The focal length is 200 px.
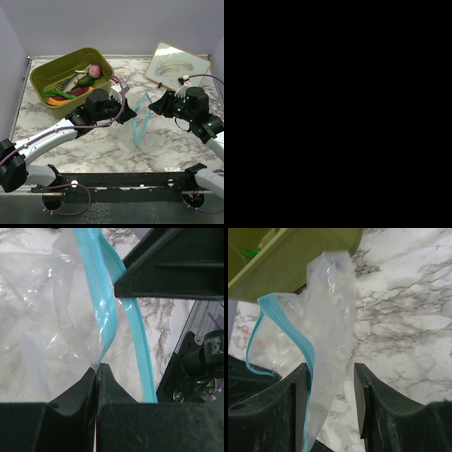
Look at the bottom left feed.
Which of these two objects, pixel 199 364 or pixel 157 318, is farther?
pixel 157 318

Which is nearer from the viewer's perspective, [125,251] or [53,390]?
[53,390]

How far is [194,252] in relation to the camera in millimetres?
141

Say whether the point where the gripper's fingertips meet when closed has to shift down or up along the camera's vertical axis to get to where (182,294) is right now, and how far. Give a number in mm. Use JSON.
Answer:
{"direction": "up", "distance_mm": 54}

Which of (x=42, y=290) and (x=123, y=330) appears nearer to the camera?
(x=42, y=290)

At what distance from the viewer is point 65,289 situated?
0.420m

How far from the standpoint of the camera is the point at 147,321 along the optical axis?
0.495 metres

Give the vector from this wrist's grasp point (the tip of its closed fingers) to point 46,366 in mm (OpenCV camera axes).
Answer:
(-104, 26, 201)

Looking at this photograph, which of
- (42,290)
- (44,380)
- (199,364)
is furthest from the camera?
(199,364)

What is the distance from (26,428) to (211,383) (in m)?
0.529

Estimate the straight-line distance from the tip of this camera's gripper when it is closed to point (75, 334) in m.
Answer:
0.256

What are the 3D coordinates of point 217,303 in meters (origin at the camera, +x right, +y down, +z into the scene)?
(0.342, -0.119, 0.663)

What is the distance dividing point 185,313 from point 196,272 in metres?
0.450

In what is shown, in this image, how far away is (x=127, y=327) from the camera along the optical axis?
0.459 meters

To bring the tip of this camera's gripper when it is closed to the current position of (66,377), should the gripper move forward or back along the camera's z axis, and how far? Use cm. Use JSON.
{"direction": "forward", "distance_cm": 21.0}

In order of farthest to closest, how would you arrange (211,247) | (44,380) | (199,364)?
(199,364) > (44,380) > (211,247)

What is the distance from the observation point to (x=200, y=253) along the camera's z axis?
5.55 inches

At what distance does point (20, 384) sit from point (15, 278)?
0.199 m

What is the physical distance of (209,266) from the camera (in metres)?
0.140

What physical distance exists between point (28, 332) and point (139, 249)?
0.837 ft

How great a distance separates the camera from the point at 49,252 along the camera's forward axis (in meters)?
0.432

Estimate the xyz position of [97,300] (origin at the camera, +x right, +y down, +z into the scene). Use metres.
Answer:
(-0.009, -0.024, 0.123)

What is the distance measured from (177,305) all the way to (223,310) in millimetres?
204

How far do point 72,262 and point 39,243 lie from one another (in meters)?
0.078

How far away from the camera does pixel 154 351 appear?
1.554 feet

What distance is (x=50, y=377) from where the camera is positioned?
346 millimetres

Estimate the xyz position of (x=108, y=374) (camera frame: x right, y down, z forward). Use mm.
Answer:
(-2, 20, 116)
